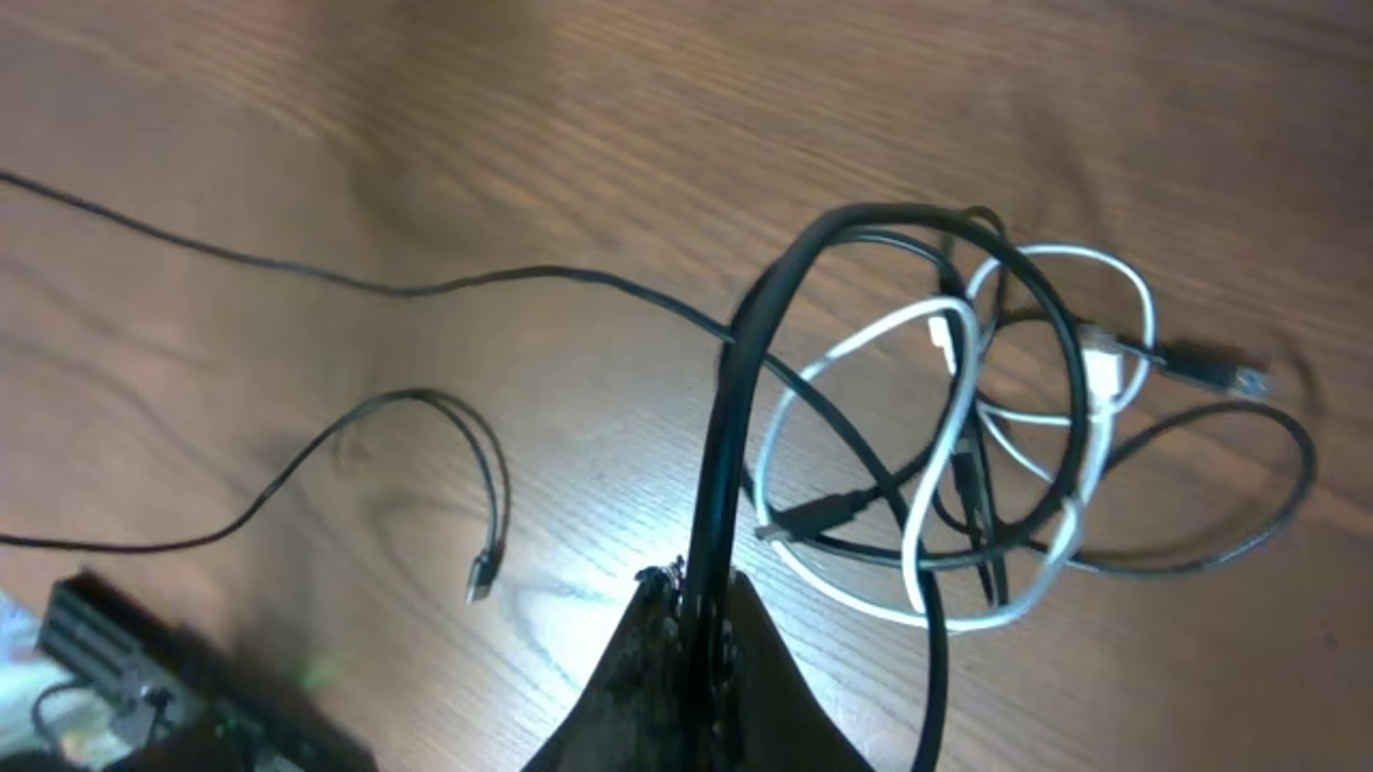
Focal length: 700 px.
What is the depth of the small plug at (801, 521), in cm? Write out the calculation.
Physical size: about 5.9 cm
Edges: (759, 536), (864, 501)
Size in pixels = sqrt((864 - 759)^2 + (536 - 501)^2) = 111 px
Depth = focal length * physical size / size in pixels = 700 * 5.9 / 111 = 37.2 cm
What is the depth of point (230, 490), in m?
0.50
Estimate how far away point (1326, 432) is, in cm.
30.7
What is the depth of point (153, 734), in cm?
48.8
